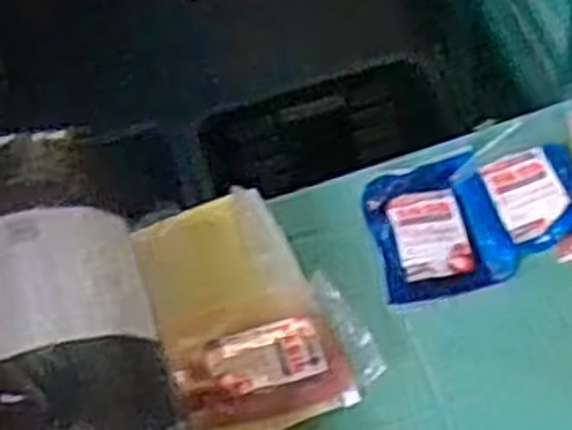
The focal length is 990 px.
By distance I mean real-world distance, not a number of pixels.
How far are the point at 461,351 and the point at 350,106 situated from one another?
0.806 metres

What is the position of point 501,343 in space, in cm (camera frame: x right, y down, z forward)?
(14.9, 8.9, 67.6)

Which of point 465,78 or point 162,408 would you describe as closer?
point 162,408

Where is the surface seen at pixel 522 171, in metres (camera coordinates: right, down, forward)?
(0.177, -0.033, 0.729)

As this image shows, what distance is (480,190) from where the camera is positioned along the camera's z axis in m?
0.730

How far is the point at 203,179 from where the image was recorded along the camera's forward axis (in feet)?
4.228

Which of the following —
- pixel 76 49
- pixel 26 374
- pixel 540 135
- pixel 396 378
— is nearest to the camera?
pixel 26 374

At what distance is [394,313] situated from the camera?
69.7 cm

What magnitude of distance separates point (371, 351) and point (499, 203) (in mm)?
147

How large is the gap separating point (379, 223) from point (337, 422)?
0.504ft

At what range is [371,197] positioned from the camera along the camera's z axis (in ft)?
2.477

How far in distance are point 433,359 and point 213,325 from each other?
0.504 ft

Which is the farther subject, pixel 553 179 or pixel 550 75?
pixel 550 75

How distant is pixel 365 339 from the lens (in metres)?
0.686

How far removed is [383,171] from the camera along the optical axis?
0.779 meters

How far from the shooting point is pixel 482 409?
2.147 ft

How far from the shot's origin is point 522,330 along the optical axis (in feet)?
2.222

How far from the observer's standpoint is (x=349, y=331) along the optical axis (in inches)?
27.23

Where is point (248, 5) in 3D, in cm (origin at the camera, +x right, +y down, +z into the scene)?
(-6.7, -39.8, 192.8)

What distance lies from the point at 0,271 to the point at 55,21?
1.218 metres

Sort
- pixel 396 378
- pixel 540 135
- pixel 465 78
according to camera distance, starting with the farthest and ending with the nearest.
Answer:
pixel 465 78 → pixel 540 135 → pixel 396 378

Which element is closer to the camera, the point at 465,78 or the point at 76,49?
the point at 465,78

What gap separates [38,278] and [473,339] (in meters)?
0.287
